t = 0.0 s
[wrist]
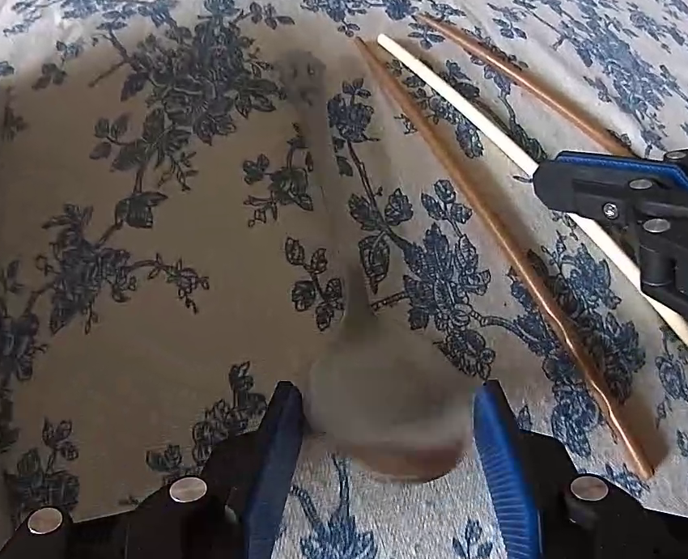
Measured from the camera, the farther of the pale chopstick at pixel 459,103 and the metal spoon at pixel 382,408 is the pale chopstick.
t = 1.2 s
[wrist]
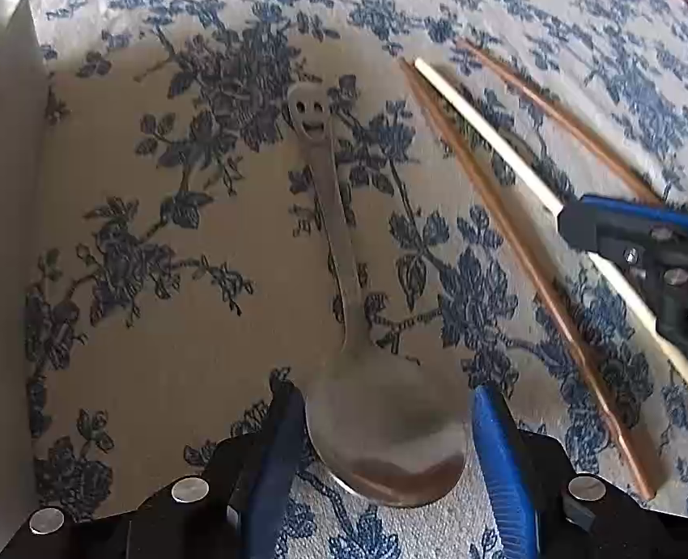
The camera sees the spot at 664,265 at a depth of 12.4 centimetres.
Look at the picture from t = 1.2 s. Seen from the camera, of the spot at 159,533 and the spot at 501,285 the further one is the spot at 501,285.
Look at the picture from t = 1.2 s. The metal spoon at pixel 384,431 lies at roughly 12.9 centimetres from the camera.
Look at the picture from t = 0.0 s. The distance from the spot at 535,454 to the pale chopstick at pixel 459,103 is 14.6 centimetres.
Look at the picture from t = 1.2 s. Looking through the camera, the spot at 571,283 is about 17.1 centimetres away.
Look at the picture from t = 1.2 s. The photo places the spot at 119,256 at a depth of 14.9 centimetres.
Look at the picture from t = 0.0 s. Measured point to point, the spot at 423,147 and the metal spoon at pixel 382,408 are 9.9 centimetres apart.
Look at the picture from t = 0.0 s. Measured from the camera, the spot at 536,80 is 21.2 centimetres away.
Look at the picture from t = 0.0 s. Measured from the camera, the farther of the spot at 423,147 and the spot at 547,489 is the spot at 423,147.
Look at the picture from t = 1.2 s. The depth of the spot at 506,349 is 15.5 centimetres.
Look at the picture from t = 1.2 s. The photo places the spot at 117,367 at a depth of 13.3 centimetres.
